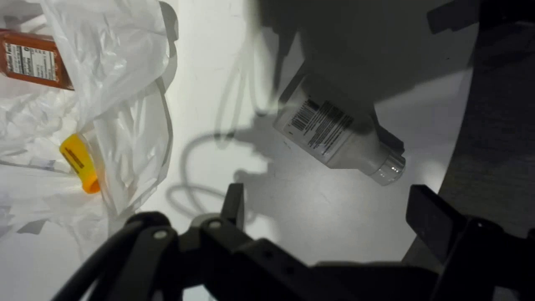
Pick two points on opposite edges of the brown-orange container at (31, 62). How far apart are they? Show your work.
Physical size: about 4.6 cm
Opposite edges: (33, 82), (39, 35)
Apparent size = sqrt((39 - 33)^2 + (82 - 35)^2) = 47 px
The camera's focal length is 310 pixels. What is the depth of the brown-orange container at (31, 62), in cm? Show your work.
Depth = focal length * physical size / apparent size = 310 * 4.6 / 47 = 30.3 cm
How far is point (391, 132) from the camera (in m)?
0.282
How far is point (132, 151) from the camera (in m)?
0.311
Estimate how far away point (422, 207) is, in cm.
14.5
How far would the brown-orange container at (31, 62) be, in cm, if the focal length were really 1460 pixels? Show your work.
Depth = focal length * physical size / apparent size = 1460 * 4.6 / 47 = 142.9 cm
